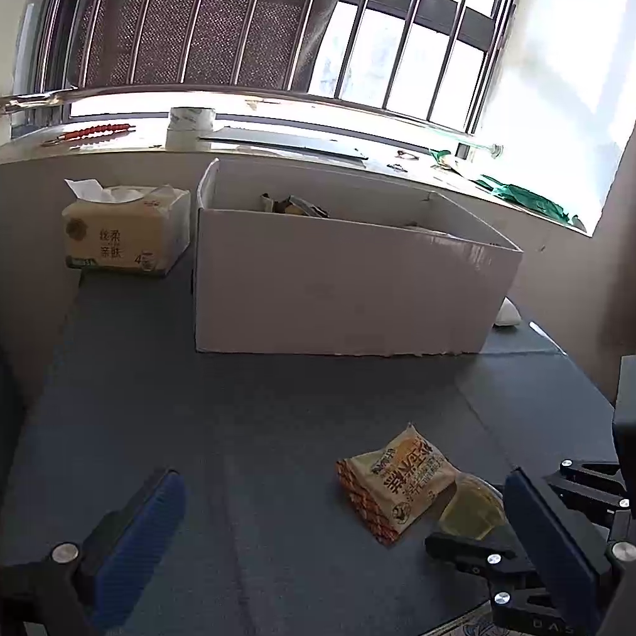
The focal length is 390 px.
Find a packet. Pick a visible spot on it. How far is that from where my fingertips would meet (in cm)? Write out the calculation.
Where the fingertips would meet: at (346, 458), depth ≈ 13.1 cm
Packet: at (396, 482), depth ≈ 22.5 cm
Ahead = object depth - fingertip depth = 22.5 - 13.1 = 9.4 cm
Right of the fingertips ≈ 3.0 cm
Down from the fingertips ≈ 4.1 cm
Distance = √(ahead² + right² + down²) = √(9.4² + 3.0² + 4.1²) = 10.7 cm
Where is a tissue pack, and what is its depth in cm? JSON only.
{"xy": [126, 231], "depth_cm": 33.9}
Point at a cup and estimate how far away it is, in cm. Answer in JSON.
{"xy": [471, 510], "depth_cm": 21.0}
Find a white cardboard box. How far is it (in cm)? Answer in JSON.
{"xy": [349, 281], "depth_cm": 29.6}
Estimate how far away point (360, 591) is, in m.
0.179
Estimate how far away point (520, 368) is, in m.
0.397
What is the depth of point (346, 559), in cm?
19.3
